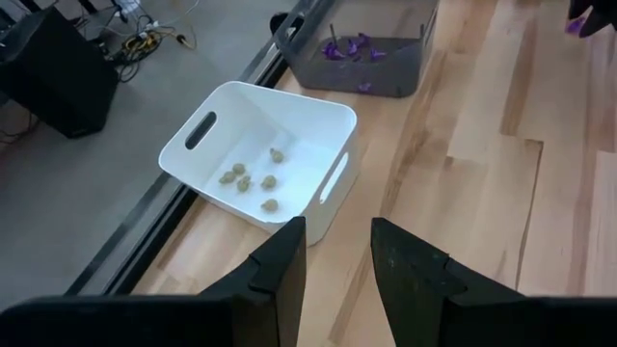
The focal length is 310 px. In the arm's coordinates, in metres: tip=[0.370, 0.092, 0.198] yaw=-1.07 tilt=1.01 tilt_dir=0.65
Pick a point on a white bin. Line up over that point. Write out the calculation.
White bin: pixel (260, 119)
Going straight down, the gripper lands at: (381, 336)
Gap right in the image ≈ -0.118 m
Gap up in the image ≈ 0.257 m
Image right, in the arm's axes = (cos(yaw), sin(yaw)) = (cos(-1.07), sin(-1.07)) = (0.480, -0.877)
Image up, in the arm's axes = (-sin(yaw), cos(yaw)) = (0.877, 0.480)
Move = gap right × image right + gap up × image up = -0.118 × (0.480, -0.877) + 0.257 × (0.877, 0.480) = (0.169, 0.227) m
New position = tip + move = (0.370, 0.092) + (0.169, 0.227) = (0.539, 0.319) m
Length of the move = √(0.169² + 0.227²) = 0.283 m
Lined up before moving (within 0.02 m)? 0.283 ≥ 0.02, so no
